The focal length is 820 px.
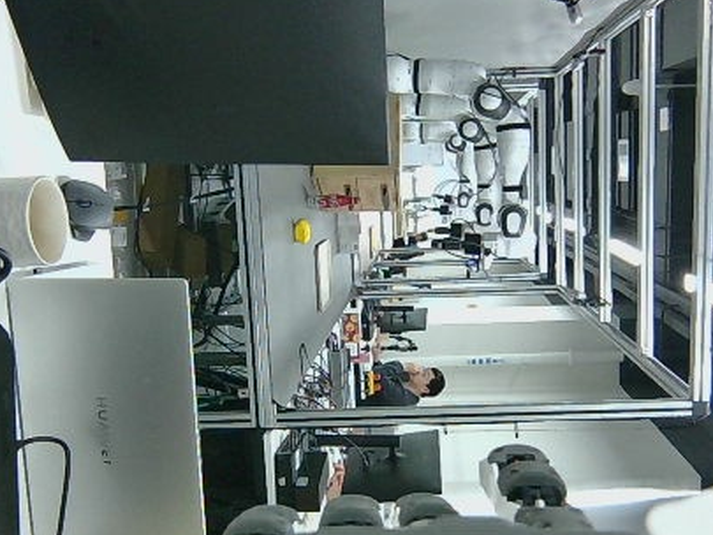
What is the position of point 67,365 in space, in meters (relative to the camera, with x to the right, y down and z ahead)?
(-0.293, 0.100, 0.832)

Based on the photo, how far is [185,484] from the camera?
84.1 centimetres

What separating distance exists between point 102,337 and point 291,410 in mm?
1066

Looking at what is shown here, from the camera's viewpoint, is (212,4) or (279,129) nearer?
(212,4)

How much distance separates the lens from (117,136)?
2.733 feet

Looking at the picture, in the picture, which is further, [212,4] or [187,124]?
[187,124]

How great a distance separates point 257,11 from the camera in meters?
0.70

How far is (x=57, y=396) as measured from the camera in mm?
839

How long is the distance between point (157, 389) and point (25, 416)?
144 millimetres

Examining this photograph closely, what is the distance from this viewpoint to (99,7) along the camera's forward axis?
2.357 ft

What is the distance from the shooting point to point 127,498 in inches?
33.54

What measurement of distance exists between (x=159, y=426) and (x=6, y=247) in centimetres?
24.1

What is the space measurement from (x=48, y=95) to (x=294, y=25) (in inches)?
10.33

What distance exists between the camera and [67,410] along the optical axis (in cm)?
84.0

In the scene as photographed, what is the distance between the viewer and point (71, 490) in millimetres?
862

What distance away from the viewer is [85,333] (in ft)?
2.70

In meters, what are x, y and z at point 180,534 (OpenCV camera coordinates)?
(-0.186, 0.282, 0.850)

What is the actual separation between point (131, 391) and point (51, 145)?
0.28 m

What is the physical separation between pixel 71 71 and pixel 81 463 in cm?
39.4

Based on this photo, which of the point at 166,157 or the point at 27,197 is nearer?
the point at 27,197

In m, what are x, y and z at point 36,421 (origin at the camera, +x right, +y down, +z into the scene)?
(-0.331, 0.160, 0.843)
